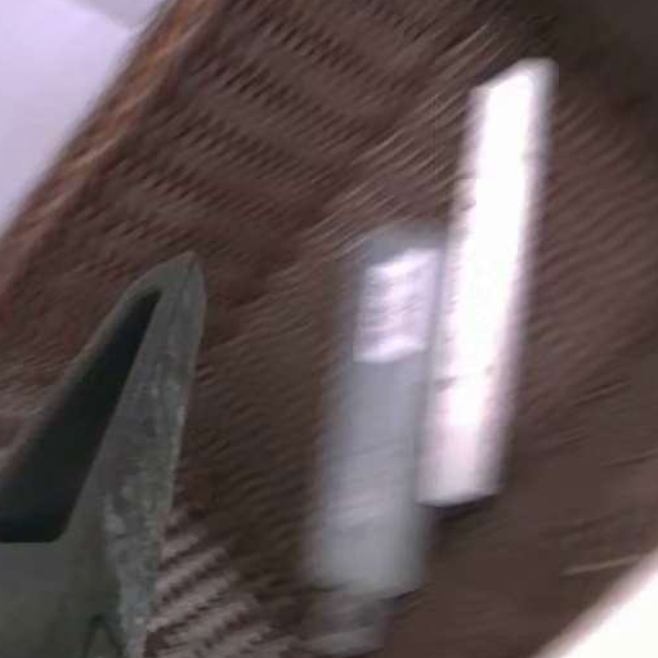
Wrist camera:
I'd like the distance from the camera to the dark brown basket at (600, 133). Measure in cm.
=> 28.2
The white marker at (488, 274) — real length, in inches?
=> 6.1
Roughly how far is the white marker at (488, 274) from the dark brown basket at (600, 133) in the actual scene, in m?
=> 0.061
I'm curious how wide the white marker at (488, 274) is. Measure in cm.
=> 2.9
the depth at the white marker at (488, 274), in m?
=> 0.291
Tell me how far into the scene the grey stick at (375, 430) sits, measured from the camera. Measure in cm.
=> 29.2
